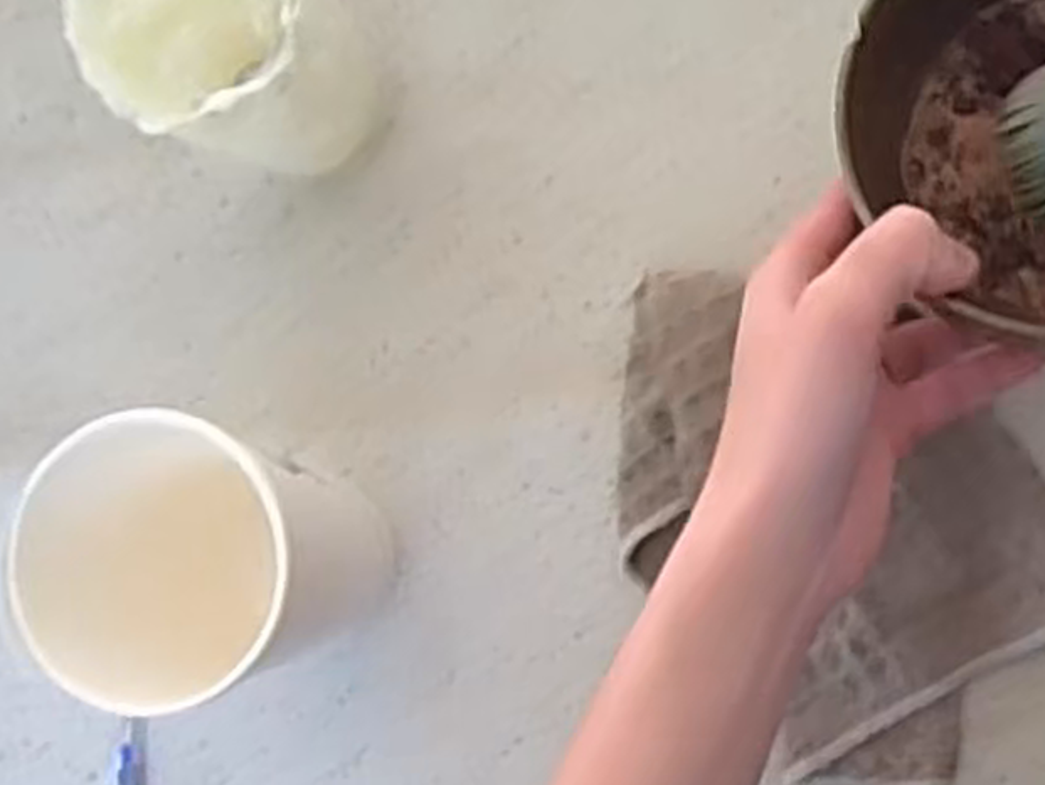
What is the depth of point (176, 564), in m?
0.392
